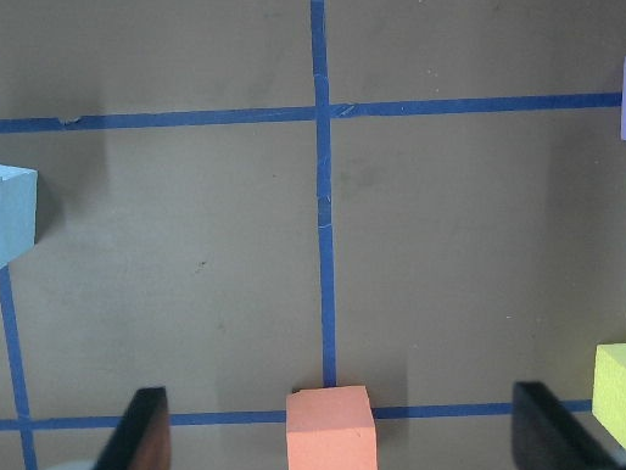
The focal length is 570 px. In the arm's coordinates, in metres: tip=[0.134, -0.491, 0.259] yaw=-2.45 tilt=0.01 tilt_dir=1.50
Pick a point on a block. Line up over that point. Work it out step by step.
Block: at (331, 430)
Where the gripper would land: (315, 229)
Offset right in the picture ≈ 0.008 m
Offset up in the picture ≈ -0.130 m
Picture right, in the arm's axes = (cos(yaw), sin(yaw)) = (cos(-2.45), sin(-2.45)) = (-0.770, -0.638)
Picture up, in the arm's axes = (-sin(yaw), cos(yaw)) = (0.638, -0.770)
Move = offset right × picture right + offset up × picture up = 0.008 × (-0.770, -0.638) + (-0.130) × (0.638, -0.770) = (-0.089, 0.095) m
Target = tip + move = (0.134, -0.491) + (-0.089, 0.095) = (0.045, -0.396) m
Distance to move = √((-0.089)² + 0.095²) = 0.130 m
Lined up to begin with (within 0.02 m)? 0.130 ≥ 0.02, so no
